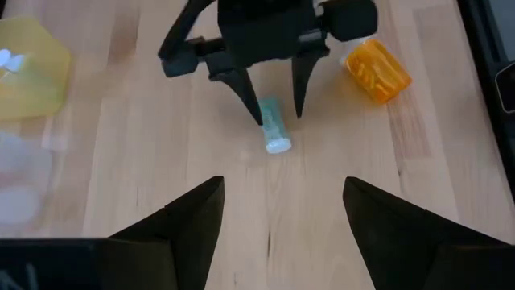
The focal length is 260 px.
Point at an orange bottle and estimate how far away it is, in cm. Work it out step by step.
Position in the image: (376, 69)
Edges: (357, 47), (396, 94)
Apparent span = √((396 − 357)² + (94 − 47)²) = 61 px
Real span ≈ 6.3 cm
Depth = focal length × real span / apparent span = 260 × 6.3 / 61 = 26.9 cm
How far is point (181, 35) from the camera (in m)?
0.213
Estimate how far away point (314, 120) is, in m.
0.300
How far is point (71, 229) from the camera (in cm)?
32.8
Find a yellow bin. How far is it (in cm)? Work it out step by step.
Position in the image: (35, 55)
Edges: (35, 19), (35, 116)
Apparent span = 116 − 19 = 97 px
Real span ≈ 13.4 cm
Depth = focal length × real span / apparent span = 260 × 13.4 / 97 = 35.9 cm
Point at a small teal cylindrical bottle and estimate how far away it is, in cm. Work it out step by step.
Position in the image: (278, 141)
Edges: (262, 128), (283, 123)
Apparent span = √((283 − 262)² + (128 − 123)²) = 22 px
Real span ≈ 2.4 cm
Depth = focal length × real span / apparent span = 260 × 2.4 / 22 = 28.4 cm
